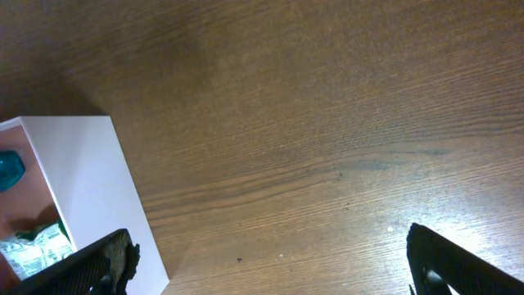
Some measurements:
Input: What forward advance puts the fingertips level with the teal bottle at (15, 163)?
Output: 17.5 cm.
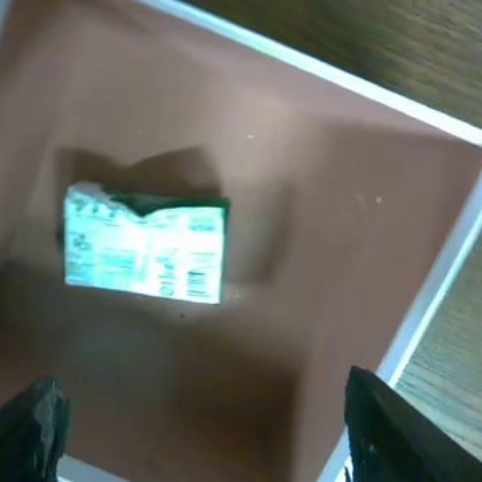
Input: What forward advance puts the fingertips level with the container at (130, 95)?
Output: 18.3 cm.
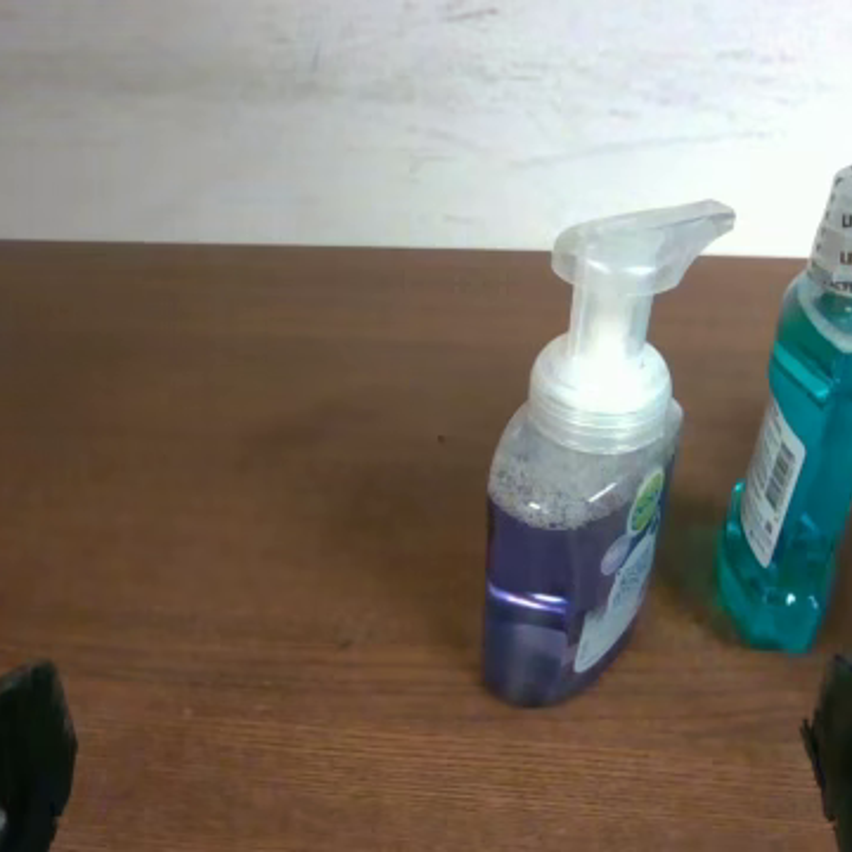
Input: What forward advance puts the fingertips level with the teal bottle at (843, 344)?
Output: 15.0 cm.
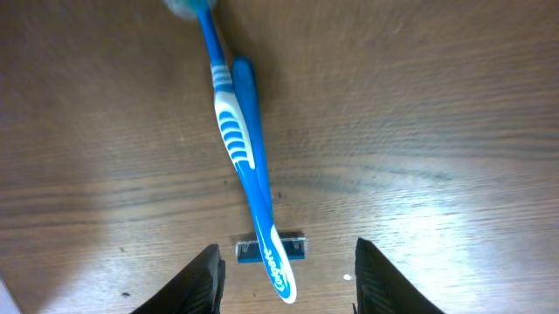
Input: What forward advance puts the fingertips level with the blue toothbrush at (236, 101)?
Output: 5.7 cm.
